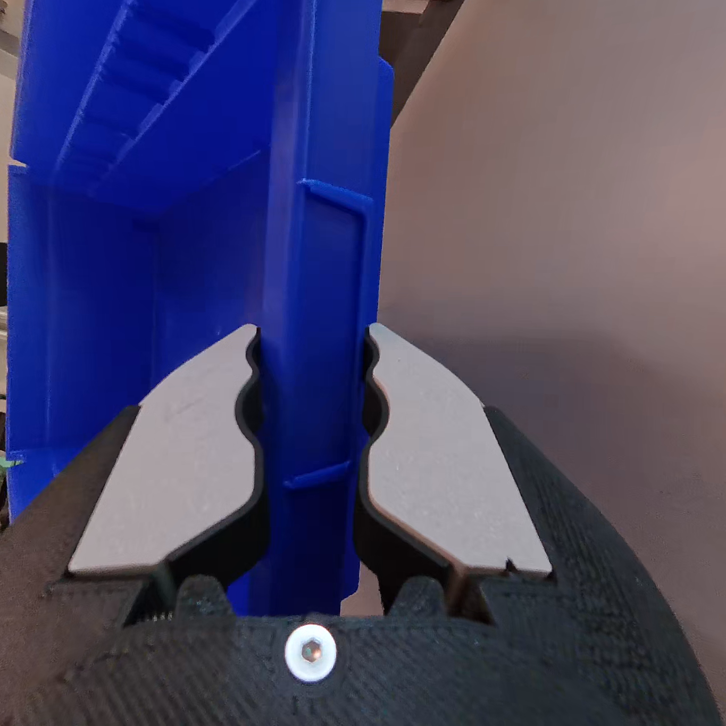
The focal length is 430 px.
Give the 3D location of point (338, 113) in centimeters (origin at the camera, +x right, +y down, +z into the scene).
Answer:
(-0.8, -6.7, 11.4)

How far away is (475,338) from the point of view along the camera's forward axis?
246 millimetres

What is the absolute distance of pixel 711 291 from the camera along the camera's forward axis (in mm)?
172

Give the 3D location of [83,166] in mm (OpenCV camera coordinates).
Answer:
(-173, -121, 243)

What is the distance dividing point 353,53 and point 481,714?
0.461 feet

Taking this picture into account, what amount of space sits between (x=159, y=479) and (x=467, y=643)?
5.4cm

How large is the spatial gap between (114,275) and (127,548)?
0.300 meters

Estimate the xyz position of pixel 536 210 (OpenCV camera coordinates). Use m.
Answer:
(0.087, -0.079, 0.234)

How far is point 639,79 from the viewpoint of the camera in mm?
209

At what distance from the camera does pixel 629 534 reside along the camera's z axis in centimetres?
17.4

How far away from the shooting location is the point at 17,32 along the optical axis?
399.5 centimetres

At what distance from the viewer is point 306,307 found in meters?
0.112

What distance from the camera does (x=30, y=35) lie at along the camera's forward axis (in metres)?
0.145

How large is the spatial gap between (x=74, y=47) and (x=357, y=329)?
156 millimetres

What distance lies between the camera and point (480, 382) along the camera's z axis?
237 millimetres

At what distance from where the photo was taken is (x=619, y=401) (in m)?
0.187

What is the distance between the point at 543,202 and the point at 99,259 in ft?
0.962
